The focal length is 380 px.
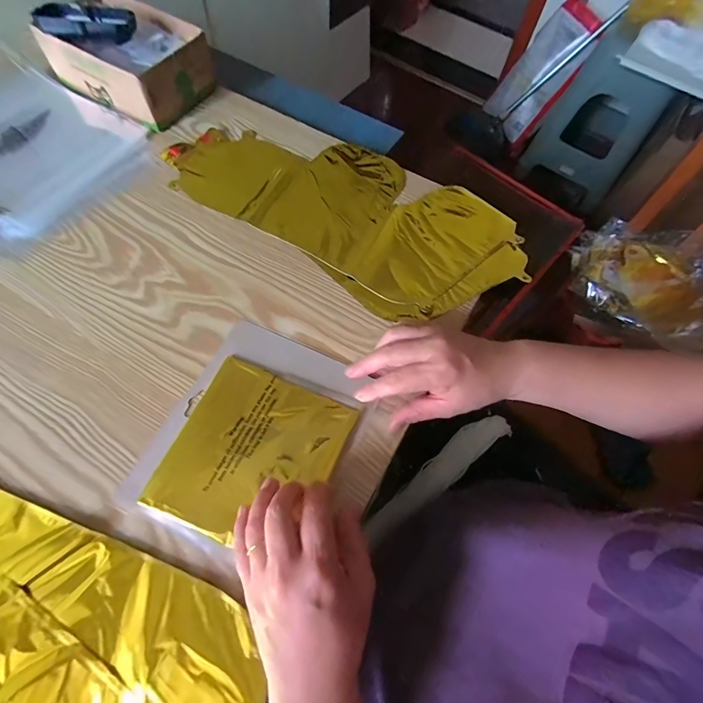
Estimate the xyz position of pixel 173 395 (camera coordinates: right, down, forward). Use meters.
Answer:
(-0.166, 0.041, 0.354)

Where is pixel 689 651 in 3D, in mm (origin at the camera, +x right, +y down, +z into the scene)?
(145, 129, 163)

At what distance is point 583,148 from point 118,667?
2036mm

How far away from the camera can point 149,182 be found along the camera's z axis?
47.4cm

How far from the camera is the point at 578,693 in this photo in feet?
0.57

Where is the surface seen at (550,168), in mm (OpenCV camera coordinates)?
(888, -819, 1694)

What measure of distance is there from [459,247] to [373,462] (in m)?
0.27

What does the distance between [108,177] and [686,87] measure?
1674mm

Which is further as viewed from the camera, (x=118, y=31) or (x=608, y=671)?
(x=118, y=31)

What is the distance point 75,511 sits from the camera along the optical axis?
305 millimetres

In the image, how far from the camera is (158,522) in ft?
1.00

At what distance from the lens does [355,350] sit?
15.11 inches

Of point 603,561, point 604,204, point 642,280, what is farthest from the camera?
point 604,204

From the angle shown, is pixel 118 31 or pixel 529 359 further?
pixel 118 31

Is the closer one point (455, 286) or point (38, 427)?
point (38, 427)

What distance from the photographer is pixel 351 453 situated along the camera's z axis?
334mm

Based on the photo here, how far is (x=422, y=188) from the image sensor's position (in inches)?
19.33

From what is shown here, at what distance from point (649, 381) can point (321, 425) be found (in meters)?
0.27

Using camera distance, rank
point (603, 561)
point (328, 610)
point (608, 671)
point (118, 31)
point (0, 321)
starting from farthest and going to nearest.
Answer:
point (118, 31) > point (0, 321) > point (328, 610) > point (603, 561) > point (608, 671)

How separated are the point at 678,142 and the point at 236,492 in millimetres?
1850

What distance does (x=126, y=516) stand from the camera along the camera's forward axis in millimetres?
305

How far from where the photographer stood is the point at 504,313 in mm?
752

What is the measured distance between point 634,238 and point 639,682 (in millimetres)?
839
